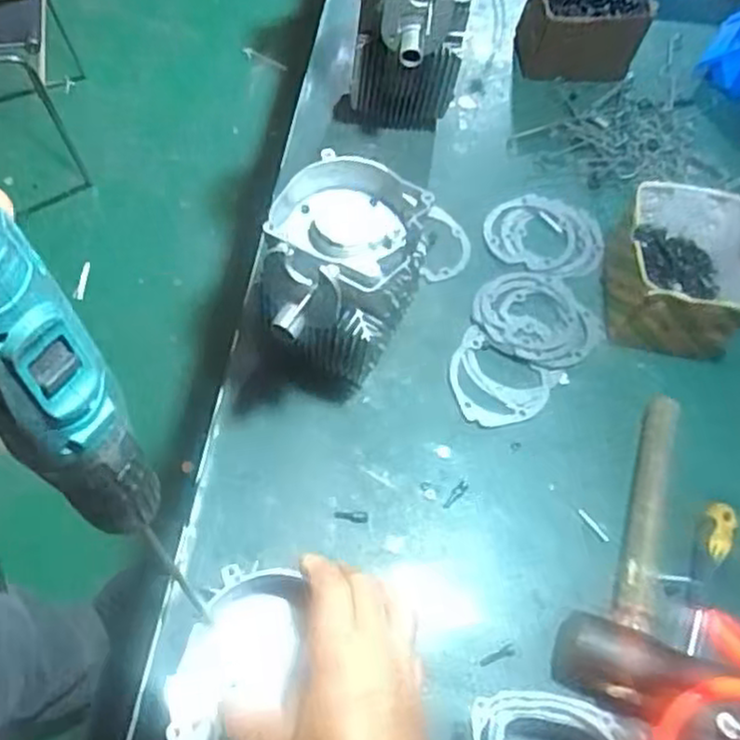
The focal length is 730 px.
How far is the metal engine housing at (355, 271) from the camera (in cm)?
67.8
